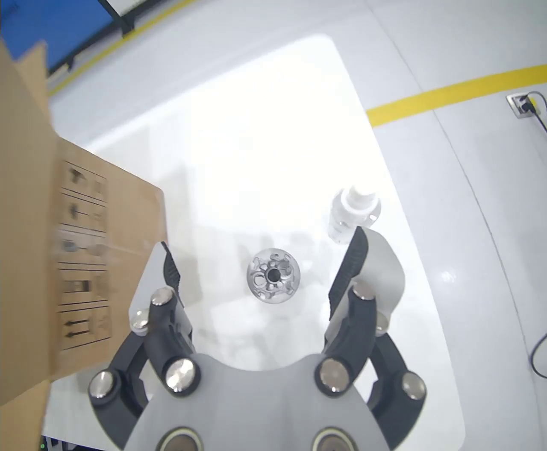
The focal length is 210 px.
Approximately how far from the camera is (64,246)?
189 mm

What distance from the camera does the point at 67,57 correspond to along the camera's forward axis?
166.4 centimetres

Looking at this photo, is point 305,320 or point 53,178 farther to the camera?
point 305,320

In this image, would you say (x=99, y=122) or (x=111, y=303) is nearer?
(x=111, y=303)

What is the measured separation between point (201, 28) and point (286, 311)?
1.902 metres

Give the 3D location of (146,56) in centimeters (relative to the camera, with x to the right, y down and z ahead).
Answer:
(-85.6, -130.5, 142.7)

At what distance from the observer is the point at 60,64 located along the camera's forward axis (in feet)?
5.569

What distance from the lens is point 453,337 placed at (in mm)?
671

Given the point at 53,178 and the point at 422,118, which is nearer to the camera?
the point at 53,178

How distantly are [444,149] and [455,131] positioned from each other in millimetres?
101

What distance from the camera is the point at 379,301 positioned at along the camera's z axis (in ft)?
0.264

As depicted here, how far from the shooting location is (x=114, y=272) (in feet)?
0.778

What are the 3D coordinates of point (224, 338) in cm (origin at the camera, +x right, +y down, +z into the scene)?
(-5.2, 14.7, 28.7)

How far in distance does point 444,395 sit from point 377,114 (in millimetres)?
1017

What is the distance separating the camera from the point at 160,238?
324mm

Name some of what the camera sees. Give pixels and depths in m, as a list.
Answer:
- small openwork metal ball (273,282): 0.219 m
- white bottle (354,204): 0.147 m

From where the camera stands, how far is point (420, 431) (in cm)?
20.7

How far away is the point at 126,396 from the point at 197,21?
206.5cm
